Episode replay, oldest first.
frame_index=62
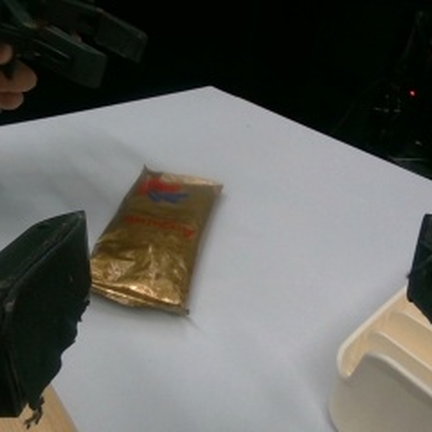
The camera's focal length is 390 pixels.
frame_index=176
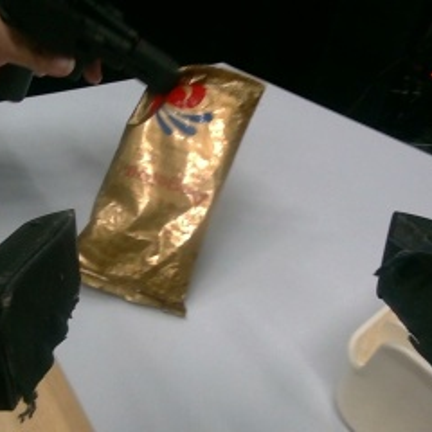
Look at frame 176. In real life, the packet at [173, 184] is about one hundred eighty-seven millimetres long.
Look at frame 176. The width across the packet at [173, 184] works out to eighty-six millimetres.
